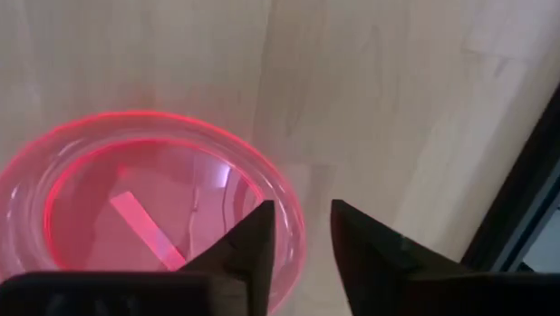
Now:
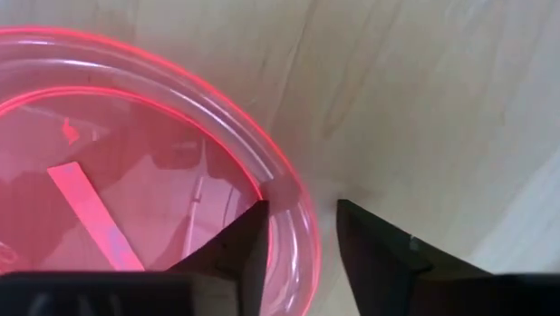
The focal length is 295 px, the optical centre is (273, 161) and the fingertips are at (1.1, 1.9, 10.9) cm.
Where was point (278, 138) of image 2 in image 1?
[258, 145]
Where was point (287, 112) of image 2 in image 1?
[259, 125]
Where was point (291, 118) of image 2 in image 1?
[263, 128]
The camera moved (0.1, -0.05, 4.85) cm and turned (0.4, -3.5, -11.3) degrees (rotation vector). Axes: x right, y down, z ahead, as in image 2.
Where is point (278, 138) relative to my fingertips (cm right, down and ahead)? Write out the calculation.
In image 1: (258, 145)
Lens distortion: small
Corrected for the turn = (258, 145) rotated by (-0.4, 3.5, 11.3) degrees = (279, 146)
Shift in y = 146 - 138 = 8 px, too small to triangulate
Depth ≈ 9.6 cm
Right of the camera = (x - centre x) * depth / focal length = (278 - 273) * 9.6 / 295 = 0.2 cm
Down from the camera = (y - centre y) * depth / focal length = (138 - 161) * 9.6 / 295 = -0.7 cm
Offset = (right, down, depth) - fingertips = (0.2, -0.7, 9.6) - (1.1, 1.9, 10.9) = (-0.9, -2.6, -1.3) cm
Between the fingers? no
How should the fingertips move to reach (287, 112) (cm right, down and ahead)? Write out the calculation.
In image 1: (259, 125)
Lens distortion: small
Corrected for the turn = (259, 125) rotated by (-0.4, 3.5, 11.3) degrees = (284, 127)
Shift in y = 127 - 112 = 15 px
Pixels from centre = 127 - 161 = -34 px
Depth = (focal length * move down - pixels from centre * move ahead) / shift = (295 * (-0.05) - (-34) * 4.85) / 15 = (-14.75 - (-164.9)) / 15 = 150.15 / 15 = 10.0 cm
Right of the camera = (x - centre x) * depth / focal length = (287 - 273) * 10.0 / 295 = 0.5 cm
Down from the camera = (y - centre y) * depth / focal length = (112 - 161) * 10.0 / 295 = -1.7 cm
Offset = (right, down, depth) - fingertips = (0.5, -1.7, 10.0) - (1.1, 1.9, 10.9) = (-0.6, -3.6, -0.9) cm
Between the fingers? no
